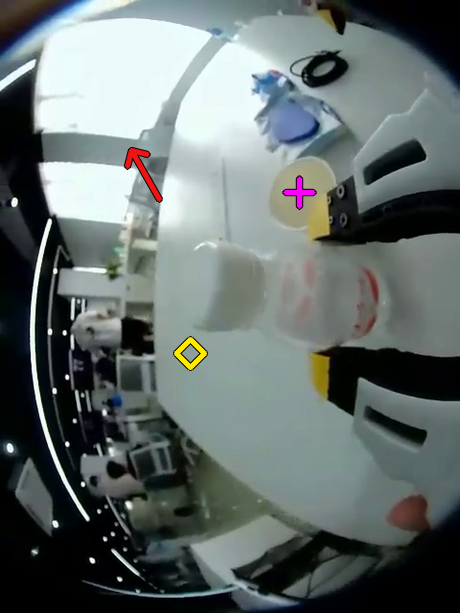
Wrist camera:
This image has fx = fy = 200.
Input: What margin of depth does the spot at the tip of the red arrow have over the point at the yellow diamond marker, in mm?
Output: around 1609 millimeters
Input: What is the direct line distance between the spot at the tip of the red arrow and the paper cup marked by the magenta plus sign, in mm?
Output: around 3139 millimeters
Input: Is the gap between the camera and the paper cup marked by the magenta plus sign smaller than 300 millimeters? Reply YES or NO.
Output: YES
